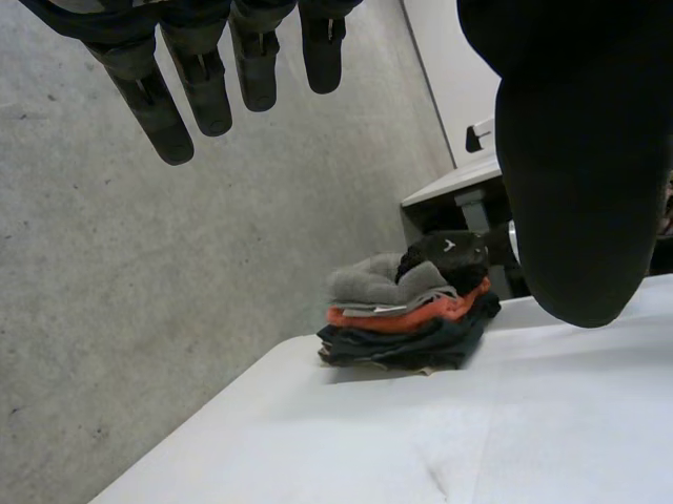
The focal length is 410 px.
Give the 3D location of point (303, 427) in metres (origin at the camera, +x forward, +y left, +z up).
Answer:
(0.558, 0.046, -0.234)

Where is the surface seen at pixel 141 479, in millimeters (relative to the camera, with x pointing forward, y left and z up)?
(591, 283, -324)

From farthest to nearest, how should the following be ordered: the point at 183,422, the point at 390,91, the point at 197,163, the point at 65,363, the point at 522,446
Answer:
the point at 390,91
the point at 197,163
the point at 183,422
the point at 65,363
the point at 522,446

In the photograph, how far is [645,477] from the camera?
30.8 centimetres

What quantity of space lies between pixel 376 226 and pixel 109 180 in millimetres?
1014

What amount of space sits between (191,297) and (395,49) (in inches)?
78.54

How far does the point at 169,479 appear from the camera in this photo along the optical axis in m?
0.559

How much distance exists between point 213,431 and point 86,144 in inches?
20.80

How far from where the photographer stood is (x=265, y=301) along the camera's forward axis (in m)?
0.978

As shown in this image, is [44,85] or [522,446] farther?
[44,85]

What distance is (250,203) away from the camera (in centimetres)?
101.4

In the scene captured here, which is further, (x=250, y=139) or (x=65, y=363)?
(x=250, y=139)

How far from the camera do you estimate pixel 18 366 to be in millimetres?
554

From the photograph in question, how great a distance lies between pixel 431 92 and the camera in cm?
262.4

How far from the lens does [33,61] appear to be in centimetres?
66.1

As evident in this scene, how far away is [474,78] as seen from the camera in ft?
7.993

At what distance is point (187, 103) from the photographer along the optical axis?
90.7 cm

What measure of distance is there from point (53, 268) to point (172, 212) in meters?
0.250

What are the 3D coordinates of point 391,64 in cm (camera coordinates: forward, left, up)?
(214.3, -28.2, 99.8)

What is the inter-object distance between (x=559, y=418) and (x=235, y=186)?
0.811 meters

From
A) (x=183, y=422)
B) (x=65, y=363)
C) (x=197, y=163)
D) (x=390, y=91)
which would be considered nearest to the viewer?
(x=65, y=363)

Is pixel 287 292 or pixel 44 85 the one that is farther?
pixel 287 292

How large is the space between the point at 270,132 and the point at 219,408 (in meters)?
0.742
